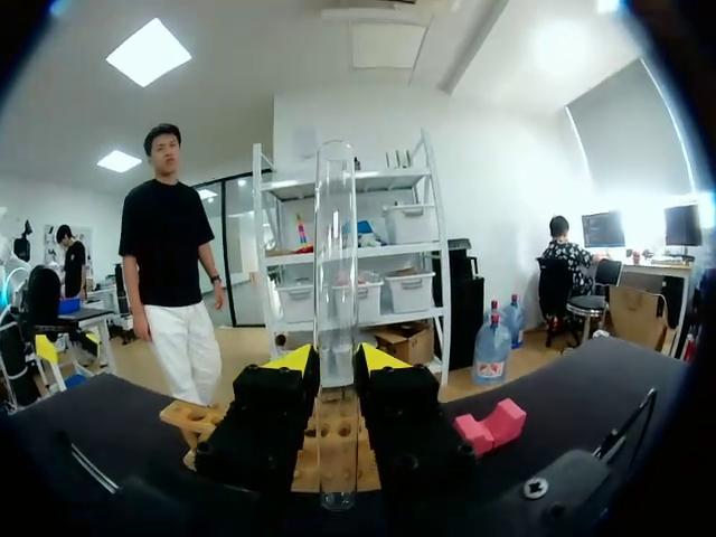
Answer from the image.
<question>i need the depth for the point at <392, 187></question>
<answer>Roughly 1.74 m.</answer>
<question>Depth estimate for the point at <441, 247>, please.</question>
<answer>Roughly 1.37 m.</answer>
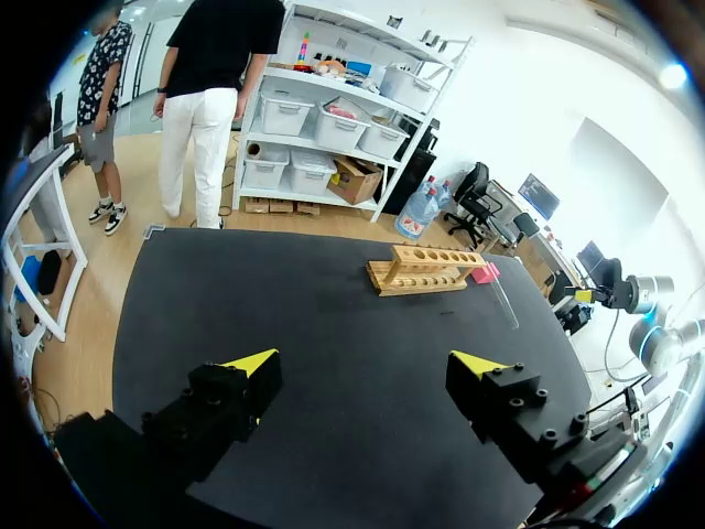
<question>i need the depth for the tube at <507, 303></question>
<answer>Roughly 0.56 m.</answer>
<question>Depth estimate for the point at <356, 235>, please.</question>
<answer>Roughly 1.76 m.</answer>
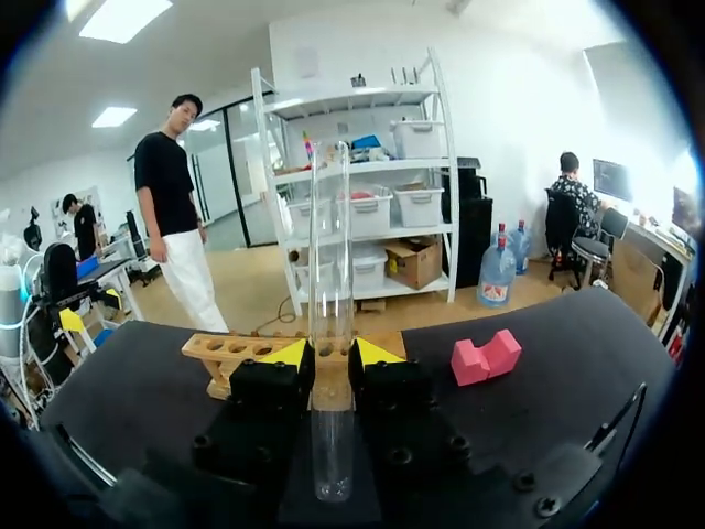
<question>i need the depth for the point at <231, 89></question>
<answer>Roughly 2.44 m.</answer>
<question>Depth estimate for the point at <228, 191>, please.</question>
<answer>Roughly 3.26 m.</answer>
